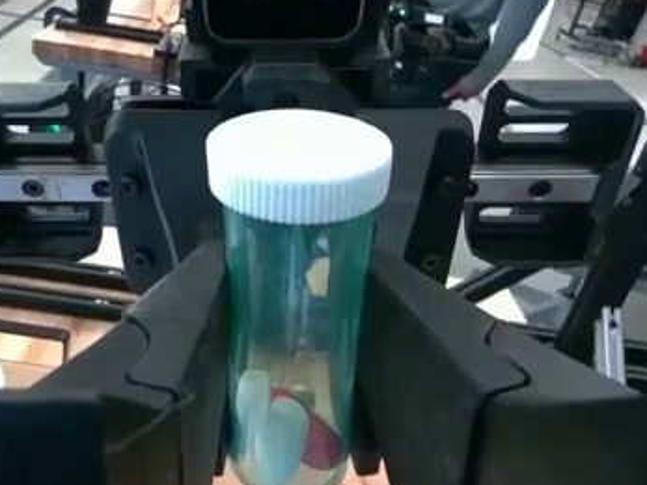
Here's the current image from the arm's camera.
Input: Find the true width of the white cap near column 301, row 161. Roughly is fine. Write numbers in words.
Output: Three centimetres.
